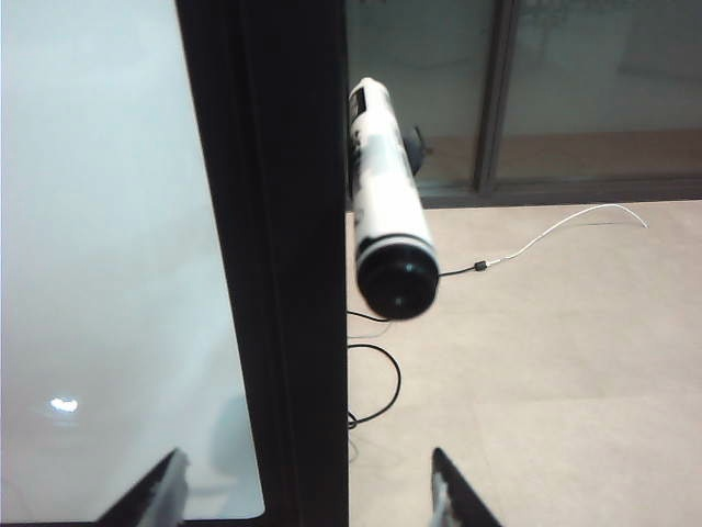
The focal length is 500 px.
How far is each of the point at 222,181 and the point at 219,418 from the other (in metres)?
0.101

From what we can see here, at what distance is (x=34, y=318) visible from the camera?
158mm

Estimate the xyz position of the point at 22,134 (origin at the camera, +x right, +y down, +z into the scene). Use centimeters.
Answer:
(-8.4, -3.2, 12.6)

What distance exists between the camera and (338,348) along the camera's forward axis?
0.149 m

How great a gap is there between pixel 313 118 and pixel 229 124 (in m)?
0.022

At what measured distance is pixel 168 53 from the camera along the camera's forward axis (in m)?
0.116

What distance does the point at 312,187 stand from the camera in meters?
0.120

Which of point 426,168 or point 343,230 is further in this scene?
point 426,168

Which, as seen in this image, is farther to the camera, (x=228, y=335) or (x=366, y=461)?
(x=366, y=461)

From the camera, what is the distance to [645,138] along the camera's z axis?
178.2cm

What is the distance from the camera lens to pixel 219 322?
0.531 ft

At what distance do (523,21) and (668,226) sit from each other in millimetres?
872

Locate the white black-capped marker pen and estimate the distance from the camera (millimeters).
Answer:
[387,210], 96 millimeters

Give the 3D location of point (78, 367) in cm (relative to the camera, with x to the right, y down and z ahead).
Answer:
(-9.5, 3.6, 17.1)

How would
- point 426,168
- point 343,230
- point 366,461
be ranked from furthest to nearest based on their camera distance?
point 426,168
point 366,461
point 343,230

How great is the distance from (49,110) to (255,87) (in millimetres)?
55

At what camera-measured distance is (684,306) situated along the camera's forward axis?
1398mm

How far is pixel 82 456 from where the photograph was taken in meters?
0.198
